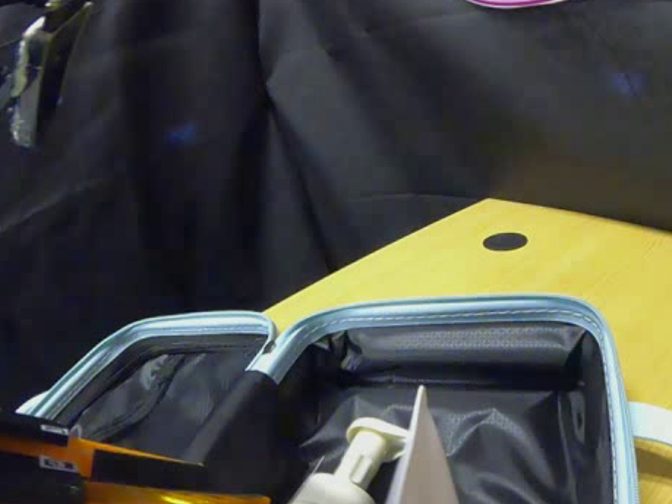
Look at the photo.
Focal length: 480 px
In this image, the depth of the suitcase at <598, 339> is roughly 0.258m.
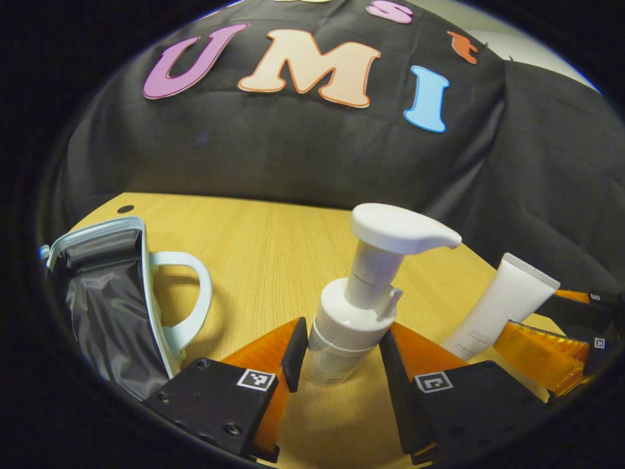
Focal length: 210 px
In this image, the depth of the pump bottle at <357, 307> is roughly 0.096m.
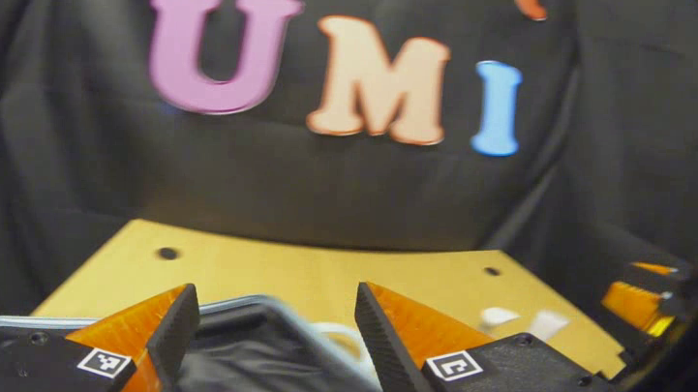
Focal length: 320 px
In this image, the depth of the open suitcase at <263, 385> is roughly 0.320m.
